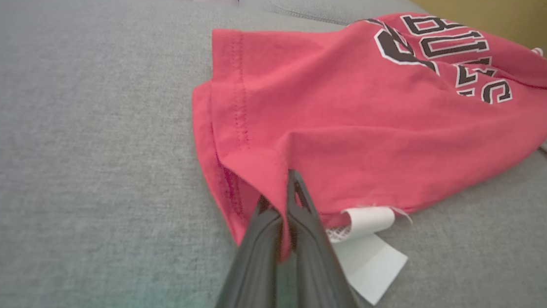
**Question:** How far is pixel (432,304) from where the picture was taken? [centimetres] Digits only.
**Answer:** 9.4

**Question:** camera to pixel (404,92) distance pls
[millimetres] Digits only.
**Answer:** 175

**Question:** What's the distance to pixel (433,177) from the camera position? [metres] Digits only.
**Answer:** 0.130

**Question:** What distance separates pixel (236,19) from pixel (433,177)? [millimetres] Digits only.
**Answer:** 234

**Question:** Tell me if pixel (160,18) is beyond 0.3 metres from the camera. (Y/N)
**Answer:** N.

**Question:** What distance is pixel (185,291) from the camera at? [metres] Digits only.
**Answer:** 0.084

